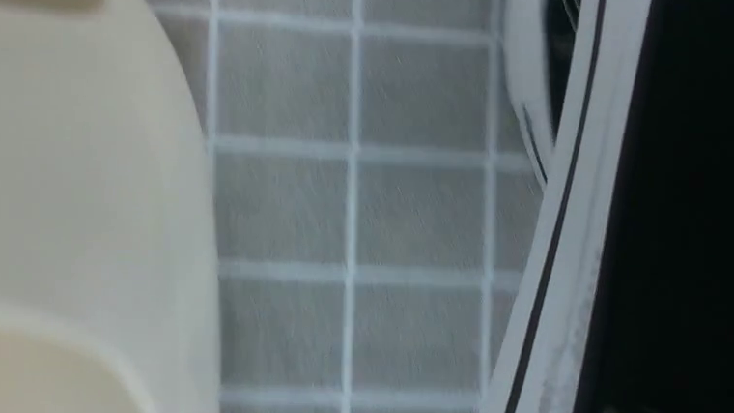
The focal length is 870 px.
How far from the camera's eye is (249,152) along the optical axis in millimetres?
290

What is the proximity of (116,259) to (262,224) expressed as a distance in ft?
0.255

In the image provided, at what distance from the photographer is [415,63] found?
0.996 ft

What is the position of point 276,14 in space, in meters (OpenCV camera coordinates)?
(-0.030, -0.064, 0.295)

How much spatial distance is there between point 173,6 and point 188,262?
0.301 feet

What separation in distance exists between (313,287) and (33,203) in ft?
0.358

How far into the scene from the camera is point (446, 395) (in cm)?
29.8

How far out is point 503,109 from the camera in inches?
12.14

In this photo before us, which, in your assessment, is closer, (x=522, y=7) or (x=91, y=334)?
(x=91, y=334)

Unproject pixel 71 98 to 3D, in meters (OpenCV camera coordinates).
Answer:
(-0.077, -0.028, 0.225)

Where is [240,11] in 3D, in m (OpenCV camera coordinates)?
(-0.042, -0.065, 0.292)

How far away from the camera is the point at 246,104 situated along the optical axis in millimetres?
291

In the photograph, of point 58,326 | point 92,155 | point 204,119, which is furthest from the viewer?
point 204,119

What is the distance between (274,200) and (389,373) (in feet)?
0.231

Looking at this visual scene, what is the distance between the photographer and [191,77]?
0.943 ft

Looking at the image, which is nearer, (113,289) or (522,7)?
(113,289)

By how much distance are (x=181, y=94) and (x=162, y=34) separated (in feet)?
0.063

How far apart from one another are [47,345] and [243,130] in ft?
0.305

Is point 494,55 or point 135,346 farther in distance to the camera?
point 494,55

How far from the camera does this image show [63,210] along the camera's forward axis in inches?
8.27

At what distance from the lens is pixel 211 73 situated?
0.289m

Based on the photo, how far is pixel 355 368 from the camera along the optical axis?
0.958 ft

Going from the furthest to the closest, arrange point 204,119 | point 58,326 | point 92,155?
1. point 204,119
2. point 92,155
3. point 58,326
